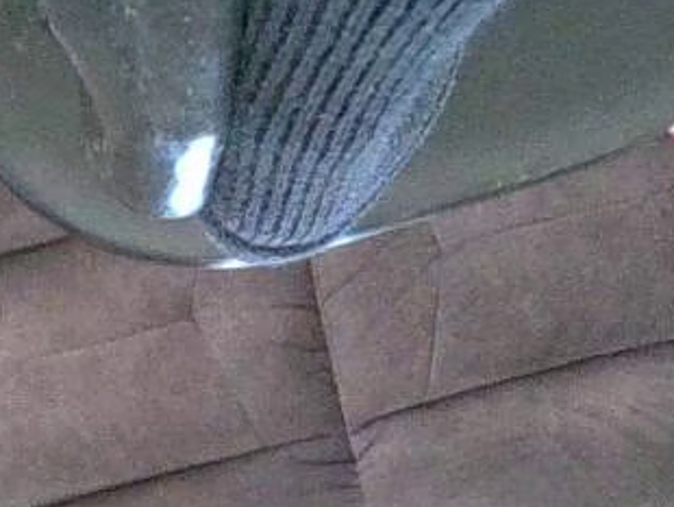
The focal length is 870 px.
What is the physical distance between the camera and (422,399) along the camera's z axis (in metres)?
1.054

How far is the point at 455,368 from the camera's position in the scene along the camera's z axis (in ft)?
3.450

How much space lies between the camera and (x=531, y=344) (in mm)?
1060

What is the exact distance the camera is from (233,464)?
3.344ft

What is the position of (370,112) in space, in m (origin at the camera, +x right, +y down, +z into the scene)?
(0.002, -0.011, 0.068)

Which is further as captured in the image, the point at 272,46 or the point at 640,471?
the point at 640,471

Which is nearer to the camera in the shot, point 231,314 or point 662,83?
point 662,83

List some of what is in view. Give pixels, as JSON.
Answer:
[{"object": "ribbed navy cuff", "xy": [375, 14]}]

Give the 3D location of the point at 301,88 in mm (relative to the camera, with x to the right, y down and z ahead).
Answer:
(-3, -12, 66)

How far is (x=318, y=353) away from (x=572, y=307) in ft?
0.981

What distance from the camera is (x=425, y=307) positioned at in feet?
3.413

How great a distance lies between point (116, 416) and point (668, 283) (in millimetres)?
658

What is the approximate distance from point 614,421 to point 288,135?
1070 millimetres

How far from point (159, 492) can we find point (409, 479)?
0.969 ft

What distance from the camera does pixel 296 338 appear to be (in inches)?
40.36

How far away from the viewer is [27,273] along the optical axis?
0.945m

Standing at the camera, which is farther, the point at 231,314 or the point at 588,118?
the point at 231,314

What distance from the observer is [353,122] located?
0.069 meters
